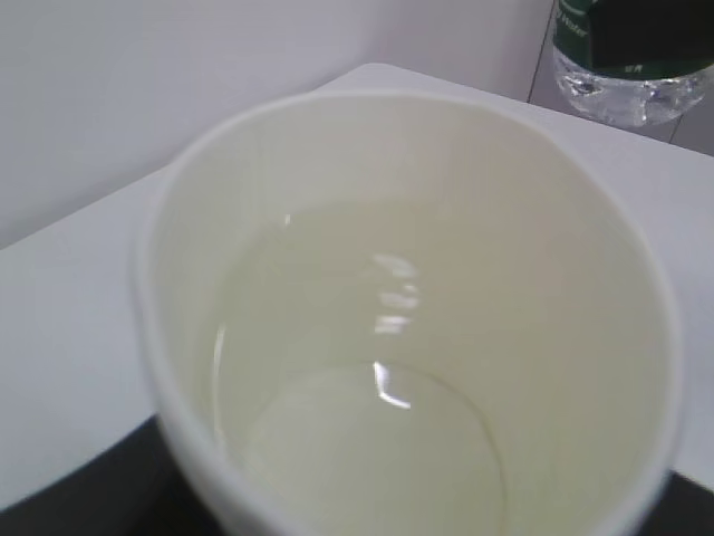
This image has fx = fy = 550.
Input: Could you estimate how far the spot at pixel (126, 370) is from the camera?
[A] 0.34 meters
[B] 0.57 meters
Output: A
Input: What's the camera's distance to the spot at pixel (83, 69)?
[A] 0.42 meters
[B] 0.78 meters
[C] 0.23 meters
Output: A
Input: So which is further, the spot at pixel (705, 296) or the spot at pixel (96, 333)?
[A] the spot at pixel (705, 296)
[B] the spot at pixel (96, 333)
Output: A
Input: So how far away from us is the spot at pixel (171, 46) in this picture?
[A] 0.78 meters
[B] 0.30 meters
[C] 0.49 meters
Output: C
Input: Give me the range from the camera to the spot at pixel (131, 298).
[A] 0.25 meters
[B] 0.39 meters
Output: B
Input: I want to know how far the spot at pixel (22, 137) is from the camera.
[A] 0.74 meters
[B] 2.52 meters
[C] 1.37 meters
[D] 0.40 meters
Output: D
